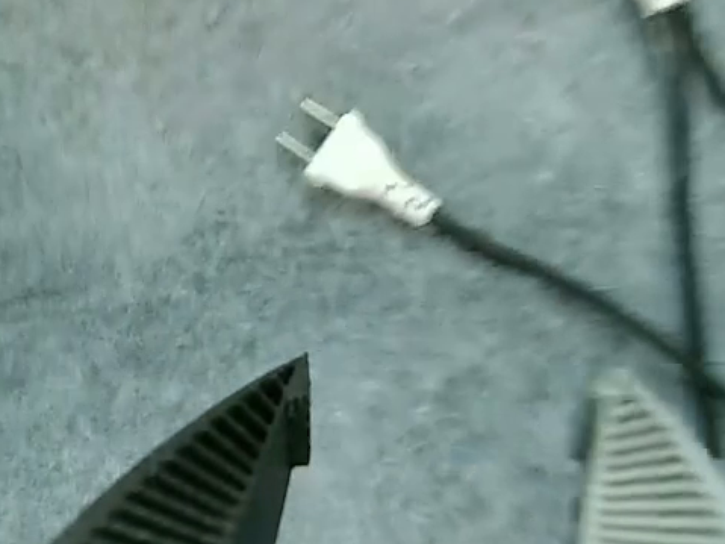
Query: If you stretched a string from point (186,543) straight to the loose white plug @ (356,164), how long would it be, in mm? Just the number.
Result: 137
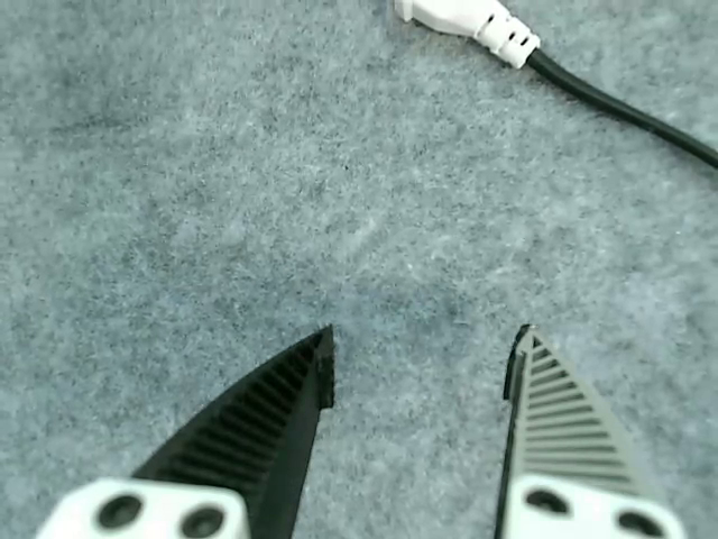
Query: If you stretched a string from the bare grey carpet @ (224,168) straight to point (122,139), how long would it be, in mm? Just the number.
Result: 36
